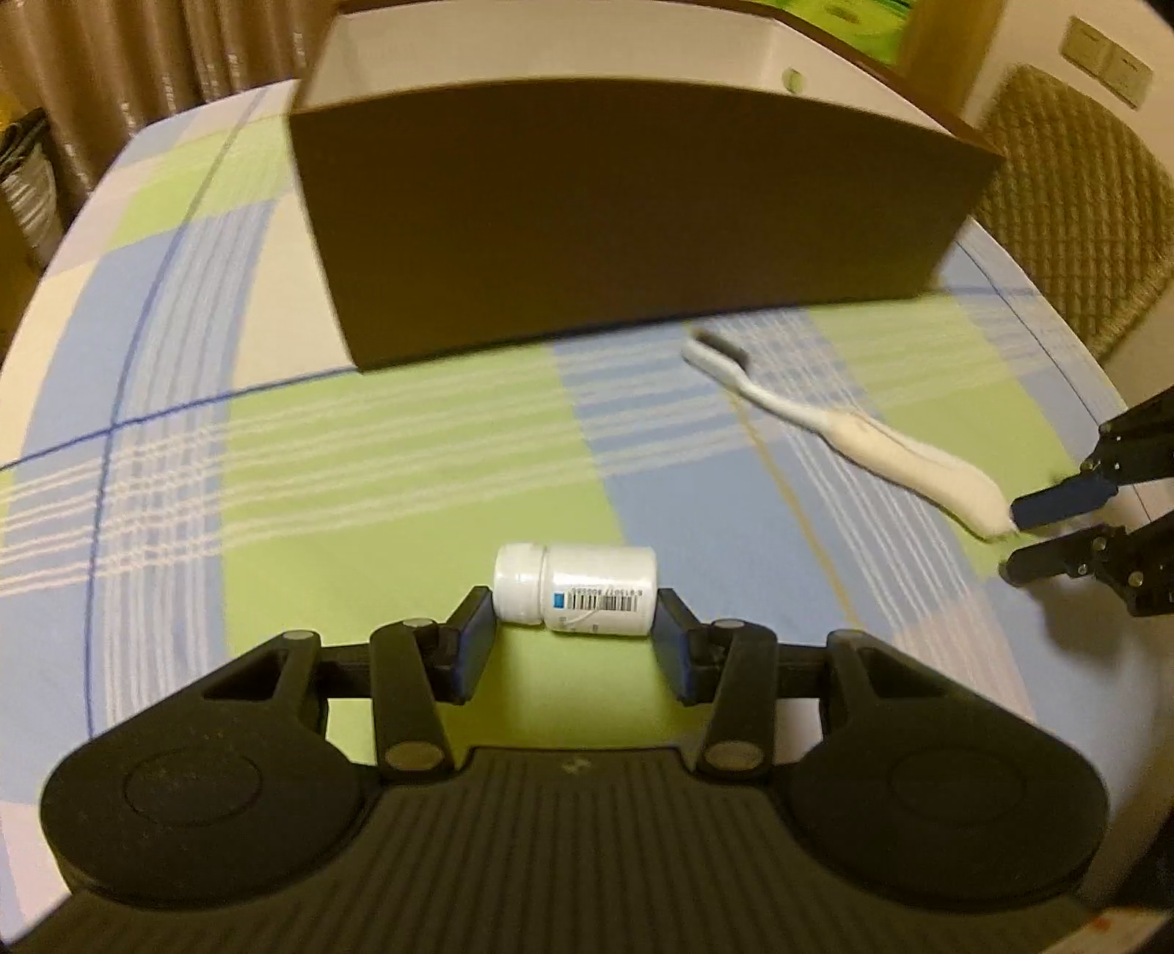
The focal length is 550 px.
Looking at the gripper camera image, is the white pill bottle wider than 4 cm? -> Nope
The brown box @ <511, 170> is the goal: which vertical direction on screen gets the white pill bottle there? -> Up
